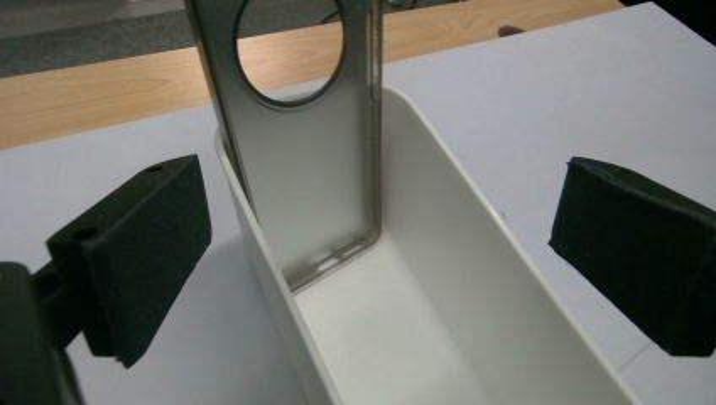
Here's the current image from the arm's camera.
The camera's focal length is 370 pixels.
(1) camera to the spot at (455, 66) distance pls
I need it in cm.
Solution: Approx. 36.8cm
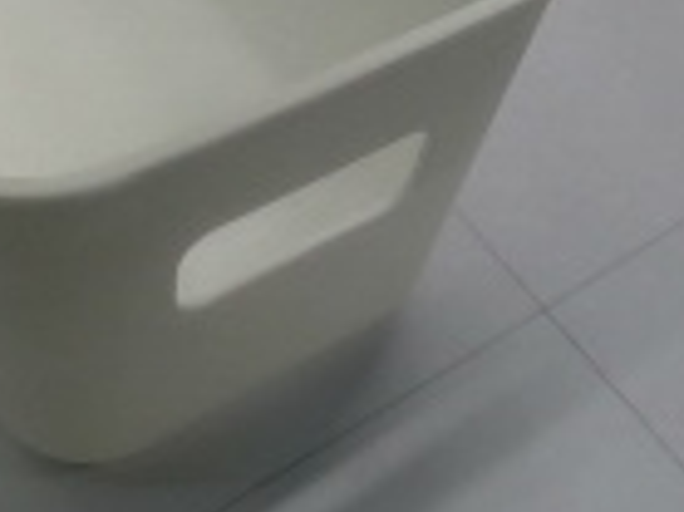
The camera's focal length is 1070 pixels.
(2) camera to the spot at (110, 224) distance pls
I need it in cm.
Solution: Approx. 11.8cm
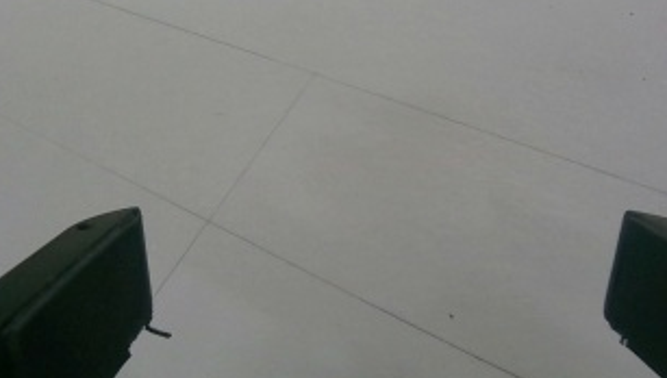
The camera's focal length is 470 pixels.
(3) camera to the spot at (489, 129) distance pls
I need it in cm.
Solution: Approx. 21.3cm
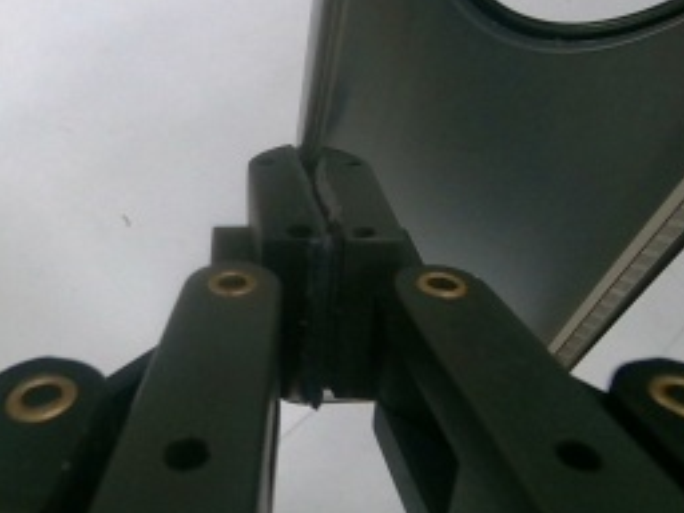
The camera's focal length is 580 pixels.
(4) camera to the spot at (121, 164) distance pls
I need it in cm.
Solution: Approx. 27.0cm
